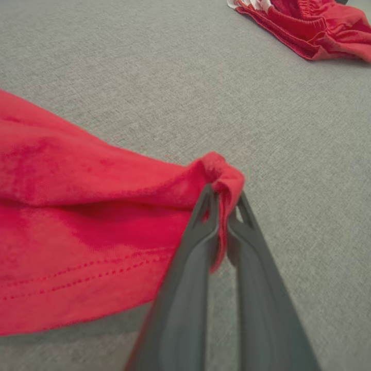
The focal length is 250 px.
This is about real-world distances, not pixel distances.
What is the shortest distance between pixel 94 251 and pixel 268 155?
0.127 m

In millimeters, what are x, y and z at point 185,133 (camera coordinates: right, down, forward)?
(0, -36, 173)

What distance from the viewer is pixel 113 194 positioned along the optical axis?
12.6 centimetres

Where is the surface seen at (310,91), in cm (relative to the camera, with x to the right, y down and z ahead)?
(12.4, -9.4, 23.6)

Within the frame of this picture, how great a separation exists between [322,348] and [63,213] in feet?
0.487

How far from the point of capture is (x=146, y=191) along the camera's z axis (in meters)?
0.126

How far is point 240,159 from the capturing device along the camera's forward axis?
0.170 meters

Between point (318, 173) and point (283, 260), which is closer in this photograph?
point (283, 260)

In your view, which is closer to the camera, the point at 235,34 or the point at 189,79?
the point at 189,79

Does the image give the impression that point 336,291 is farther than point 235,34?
No

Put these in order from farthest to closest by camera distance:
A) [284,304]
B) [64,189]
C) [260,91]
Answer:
[260,91] → [64,189] → [284,304]

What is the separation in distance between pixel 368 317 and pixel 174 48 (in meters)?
0.259

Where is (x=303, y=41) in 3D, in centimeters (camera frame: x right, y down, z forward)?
(13.2, -16.3, 26.5)

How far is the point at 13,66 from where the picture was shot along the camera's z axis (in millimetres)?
189

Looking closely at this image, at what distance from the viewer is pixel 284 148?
0.603ft

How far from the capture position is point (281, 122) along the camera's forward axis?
199mm

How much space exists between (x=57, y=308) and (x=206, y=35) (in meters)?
0.271

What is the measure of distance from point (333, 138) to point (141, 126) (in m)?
0.161

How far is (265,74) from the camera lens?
0.235m

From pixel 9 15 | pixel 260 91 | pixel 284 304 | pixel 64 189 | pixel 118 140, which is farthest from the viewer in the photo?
pixel 9 15

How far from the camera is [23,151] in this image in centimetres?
12.3

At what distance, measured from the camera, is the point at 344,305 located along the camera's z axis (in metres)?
0.138

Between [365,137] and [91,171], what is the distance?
9.29 inches
